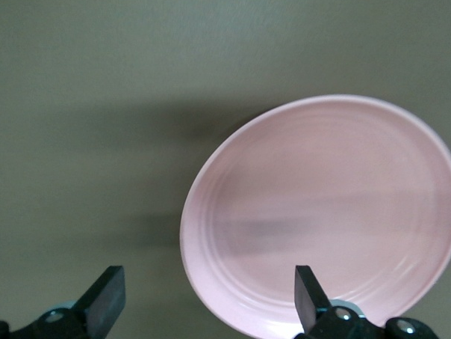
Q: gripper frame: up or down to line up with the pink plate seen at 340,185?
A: up
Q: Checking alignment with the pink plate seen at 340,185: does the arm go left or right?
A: right
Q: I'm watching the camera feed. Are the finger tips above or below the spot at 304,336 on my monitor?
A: above
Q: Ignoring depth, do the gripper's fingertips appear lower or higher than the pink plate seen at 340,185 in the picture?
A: lower
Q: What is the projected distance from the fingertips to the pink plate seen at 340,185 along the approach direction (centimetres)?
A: 5.2 cm
